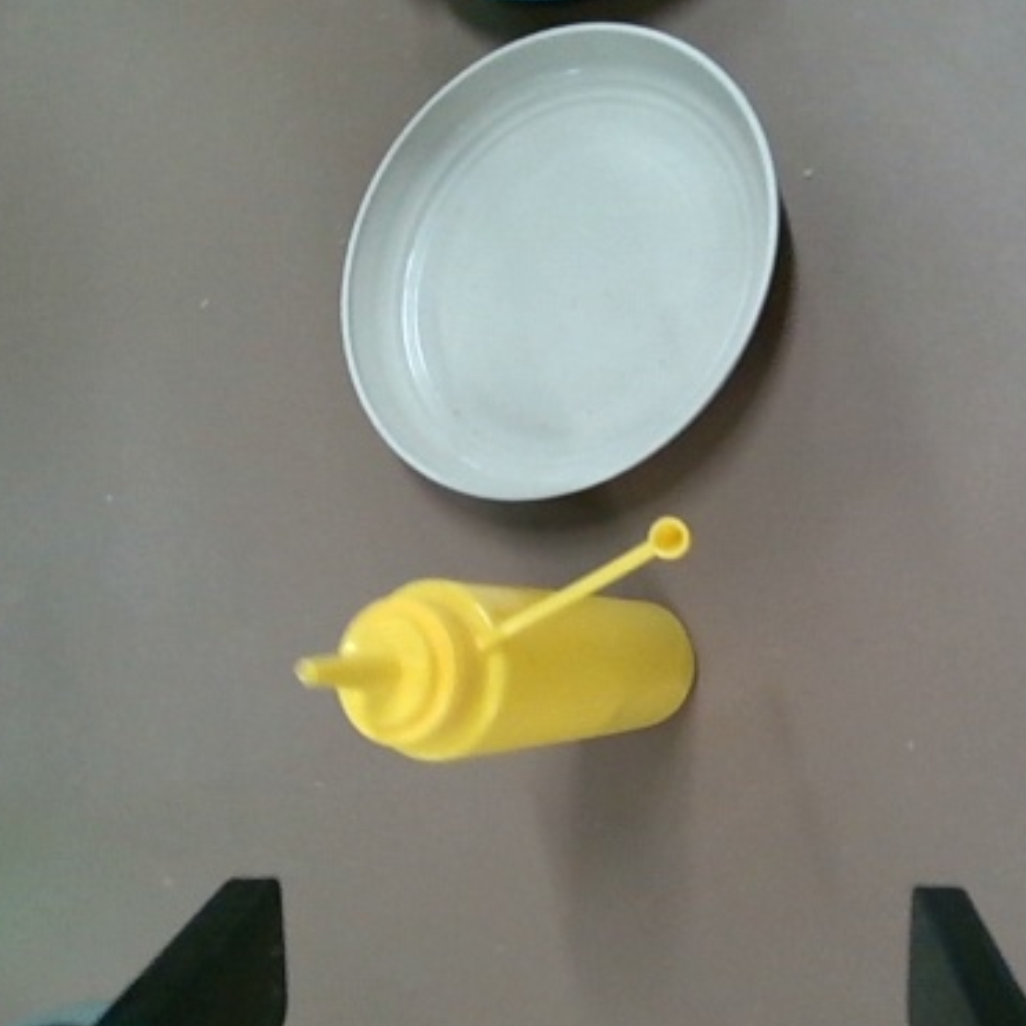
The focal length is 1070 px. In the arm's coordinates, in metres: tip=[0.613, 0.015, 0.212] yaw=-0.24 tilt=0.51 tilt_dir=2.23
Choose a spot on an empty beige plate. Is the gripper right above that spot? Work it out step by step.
Empty beige plate: pixel (560, 261)
Spot straight below the gripper: (896, 807)
Gap right in the image ≈ -0.129 m
Gap up in the image ≈ 0.219 m
Image right, in the arm's axes = (cos(yaw), sin(yaw)) = (cos(-0.24), sin(-0.24)) = (0.971, -0.238)
Image up, in the arm's axes = (-sin(yaw), cos(yaw)) = (0.238, 0.971)
Move = gap right × image right + gap up × image up = -0.129 × (0.971, -0.238) + 0.219 × (0.238, 0.971) = (-0.073, 0.243) m
New position = tip + move = (0.613, 0.015) + (-0.073, 0.243) = (0.540, 0.258) m
Length of the move = √((-0.073)² + 0.243²) = 0.254 m
Lined up (within 0.02 m)? 0.254 ≥ 0.02, so no
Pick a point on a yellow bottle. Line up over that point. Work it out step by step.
Yellow bottle: pixel (507, 670)
Spot straight below the gripper: (896, 807)
Gap right in the image ≈ -0.078 m
Gap up in the image ≈ 0.043 m
Image right, in the arm's axes = (cos(yaw), sin(yaw)) = (cos(-0.24), sin(-0.24)) = (0.971, -0.238)
Image up, in the arm's axes = (-sin(yaw), cos(yaw)) = (0.238, 0.971)
Move = gap right × image right + gap up × image up = -0.078 × (0.971, -0.238) + 0.043 × (0.238, 0.971) = (-0.066, 0.060) m
New position = tip + move = (0.613, 0.015) + (-0.066, 0.060) = (0.547, 0.075) m
Length of the move = √((-0.066)² + 0.060²) = 0.089 m
Lined up before the move (within 0.02 m)? 0.089 ≥ 0.02, so no
